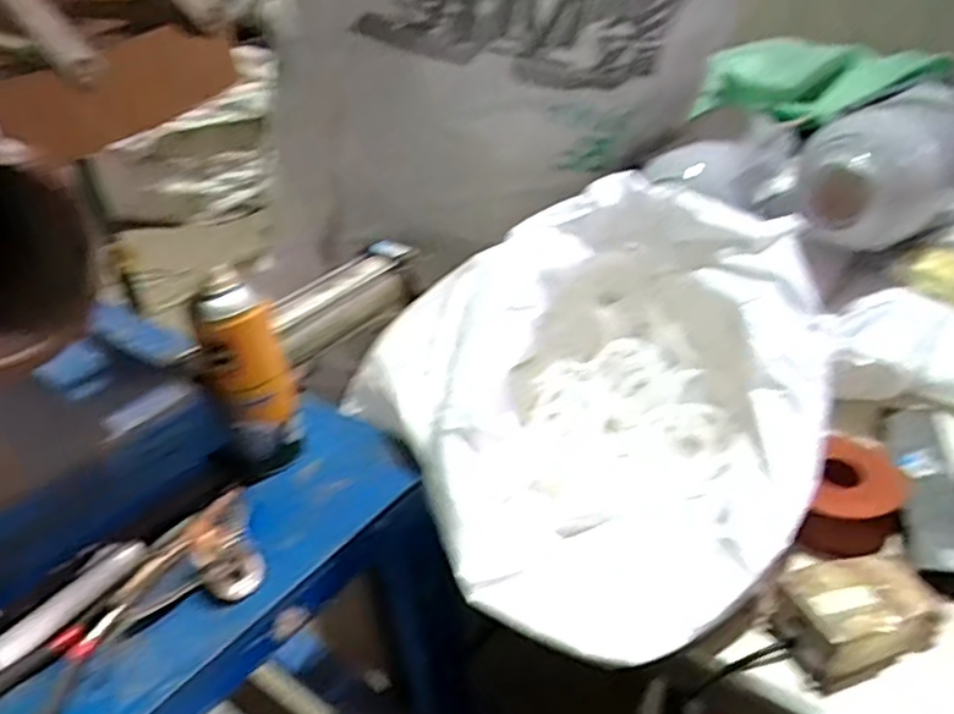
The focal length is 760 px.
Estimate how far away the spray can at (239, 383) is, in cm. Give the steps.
Endpoints: (211, 271), (284, 465)
Physical size: about 17.1 cm
Apparent size = sqrt((284 - 211)^2 + (465 - 271)^2) = 207 px
Distance from the camera = focal length * physical size / apparent size = 760 * 17.1 / 207 = 62.8 cm
